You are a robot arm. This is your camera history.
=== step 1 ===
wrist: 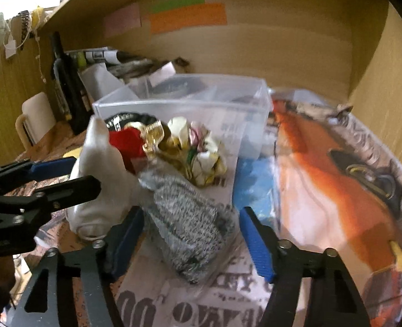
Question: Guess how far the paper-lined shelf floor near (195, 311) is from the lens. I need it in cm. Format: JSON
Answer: {"answer_cm": 7.9}

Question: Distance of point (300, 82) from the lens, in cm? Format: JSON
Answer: {"answer_cm": 32.8}

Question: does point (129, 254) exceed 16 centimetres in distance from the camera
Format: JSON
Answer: {"answer": false}

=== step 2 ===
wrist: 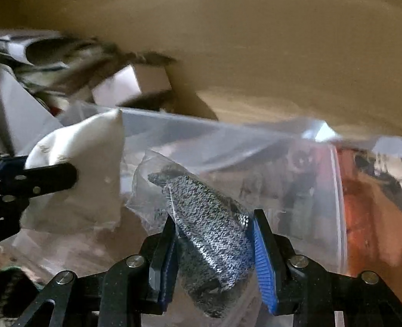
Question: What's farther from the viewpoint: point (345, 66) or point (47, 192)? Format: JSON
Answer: {"answer": "point (345, 66)"}

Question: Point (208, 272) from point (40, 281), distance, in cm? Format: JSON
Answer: {"answer_cm": 16.9}

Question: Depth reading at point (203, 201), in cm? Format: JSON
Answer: {"answer_cm": 10.3}

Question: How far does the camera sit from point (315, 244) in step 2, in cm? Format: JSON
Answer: {"answer_cm": 18.2}

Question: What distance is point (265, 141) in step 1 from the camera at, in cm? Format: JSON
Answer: {"answer_cm": 24.7}

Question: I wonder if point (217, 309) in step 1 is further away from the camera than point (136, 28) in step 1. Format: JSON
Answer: {"answer": false}

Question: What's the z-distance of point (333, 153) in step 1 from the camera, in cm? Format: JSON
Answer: {"answer_cm": 21.0}

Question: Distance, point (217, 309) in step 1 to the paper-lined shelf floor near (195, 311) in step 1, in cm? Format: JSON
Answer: {"answer_cm": 1.4}

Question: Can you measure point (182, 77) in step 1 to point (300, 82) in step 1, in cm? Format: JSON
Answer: {"answer_cm": 27.8}

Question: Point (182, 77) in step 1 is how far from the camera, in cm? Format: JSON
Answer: {"answer_cm": 31.5}

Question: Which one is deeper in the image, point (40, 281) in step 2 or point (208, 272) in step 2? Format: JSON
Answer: {"answer": "point (40, 281) in step 2"}

